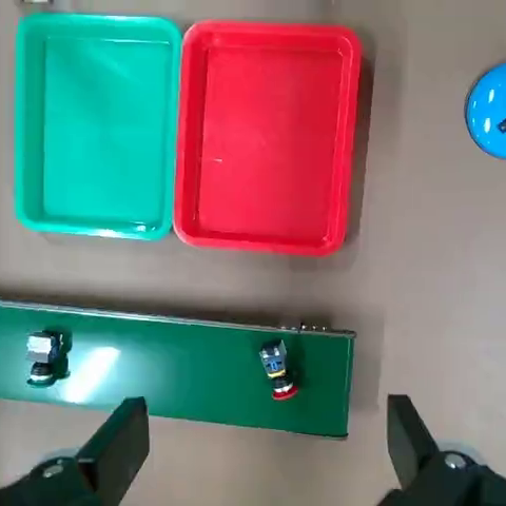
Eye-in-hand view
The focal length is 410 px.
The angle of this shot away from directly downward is 12°.
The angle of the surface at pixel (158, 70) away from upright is 89°.
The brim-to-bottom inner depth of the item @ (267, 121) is 2.8 cm.
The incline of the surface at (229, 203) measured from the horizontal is 0°.
